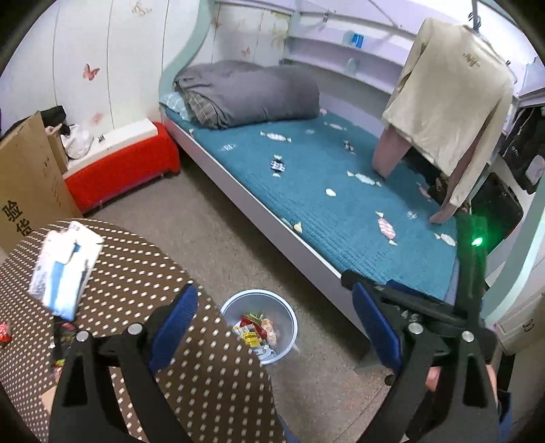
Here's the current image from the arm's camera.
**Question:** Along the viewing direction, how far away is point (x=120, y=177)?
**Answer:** About 103 centimetres

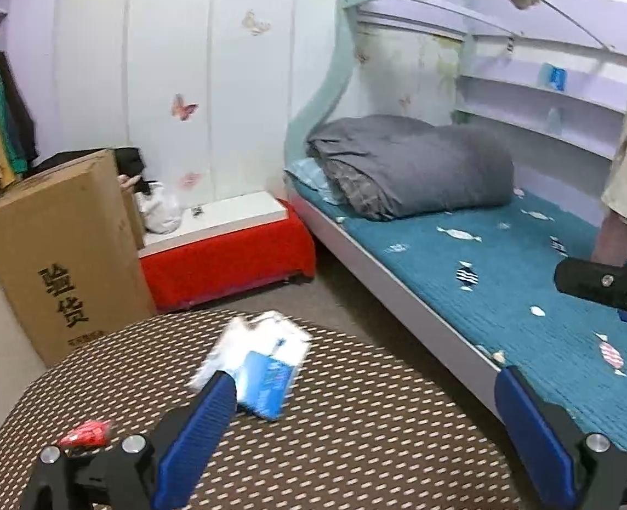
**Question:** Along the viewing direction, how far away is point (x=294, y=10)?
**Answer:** About 134 centimetres

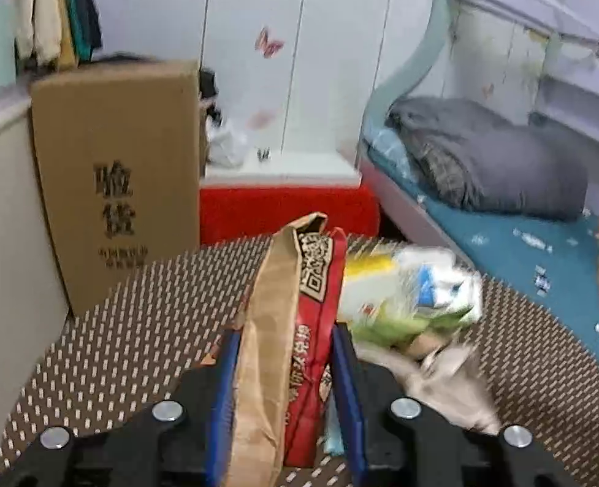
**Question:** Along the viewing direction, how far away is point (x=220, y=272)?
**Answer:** About 39 centimetres

